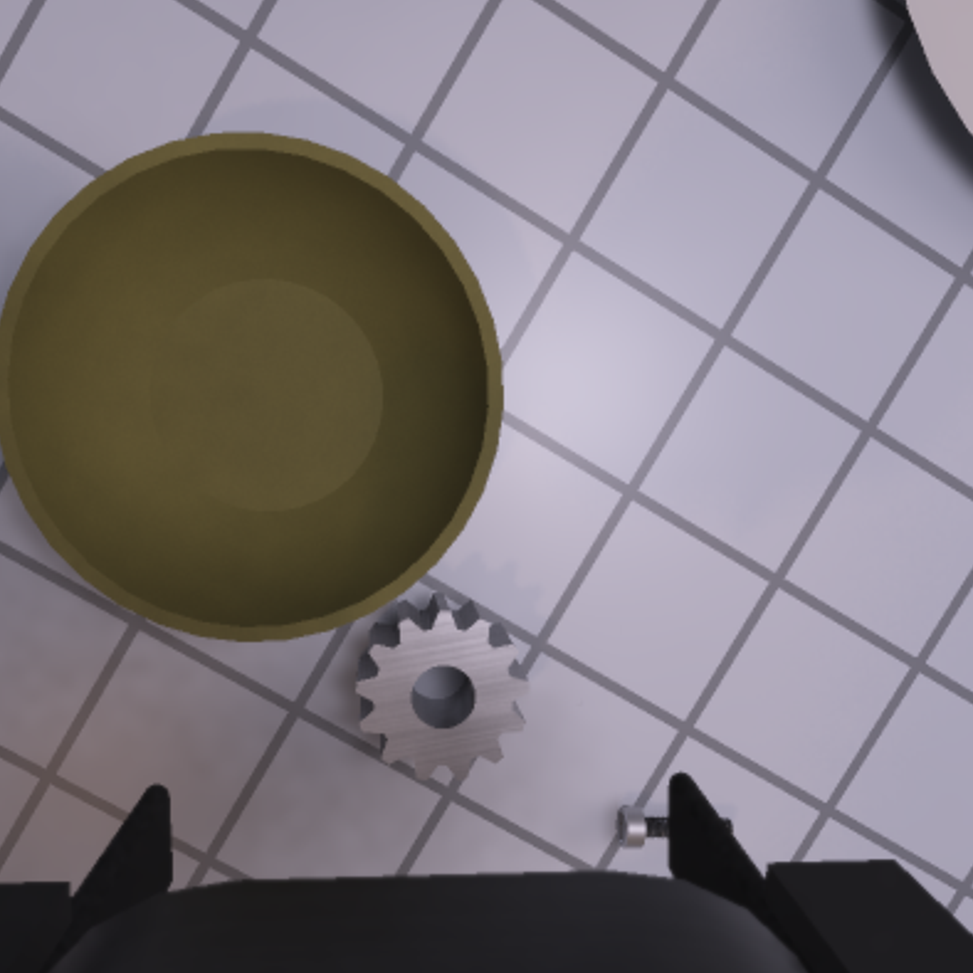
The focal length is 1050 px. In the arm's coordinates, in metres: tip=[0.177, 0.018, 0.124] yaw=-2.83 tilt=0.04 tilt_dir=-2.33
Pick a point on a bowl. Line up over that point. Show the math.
Bowl: pixel (248, 386)
Where the gripper would land: (408, 696)
Offset right in the image: about -0.033 m
Offset up in the image: about 0.064 m
Image right, in the arm's axes = (cos(yaw), sin(yaw)) = (cos(-2.83), sin(-2.83)) = (-0.952, -0.307)
Image up, in the arm's axes = (-sin(yaw), cos(yaw)) = (0.307, -0.952)
Move = offset right * image right + offset up * image up = -0.033 * (-0.952, -0.307) + 0.064 * (0.307, -0.952) = (0.051, -0.051) m
New position = tip + move = (0.177, 0.018) + (0.051, -0.051) = (0.228, -0.033) m
Distance to move = sqrt(0.051^2 + (-0.051)^2) = 0.072 m
Already lined up (within 0.02 m)? 0.072 >= 0.02, so no
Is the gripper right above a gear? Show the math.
Gear: pixel (448, 717)
Where the gripper would land: (408, 696)
Offset right in the image: about 0.008 m
Offset up in the image: about -0.007 m
Image right, in the arm's axes = (cos(yaw), sin(yaw)) = (cos(-2.83), sin(-2.83)) = (-0.952, -0.307)
Image up, in the arm's axes = (-sin(yaw), cos(yaw)) = (0.307, -0.952)
Move = offset right * image right + offset up * image up = 0.008 * (-0.952, -0.307) + (-0.007) * (0.307, -0.952) = (-0.010, 0.004) m
New position = tip + move = (0.177, 0.018) + (-0.010, 0.004) = (0.167, 0.022) m
Distance to move = sqrt((-0.010)^2 + 0.004^2) = 0.011 m
Lined up (within 0.02 m)? 0.011 < 0.02, so yes
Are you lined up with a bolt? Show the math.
Bolt: pixel (643, 826)
Where the gripper would land: (408, 696)
Offset right in the image: about 0.053 m
Offset up in the image: about -0.035 m
Image right, in the arm's axes = (cos(yaw), sin(yaw)) = (cos(-2.83), sin(-2.83)) = (-0.952, -0.307)
Image up, in the arm's axes = (-sin(yaw), cos(yaw)) = (0.307, -0.952)
Move = offset right * image right + offset up * image up = 0.053 * (-0.952, -0.307) + (-0.035) * (0.307, -0.952) = (-0.061, 0.017) m
New position = tip + move = (0.177, 0.018) + (-0.061, 0.017) = (0.116, 0.035) m
Distance to move = sqrt((-0.061)^2 + 0.017^2) = 0.063 m
Lined up (within 0.02 m)? 0.063 >= 0.02, so no
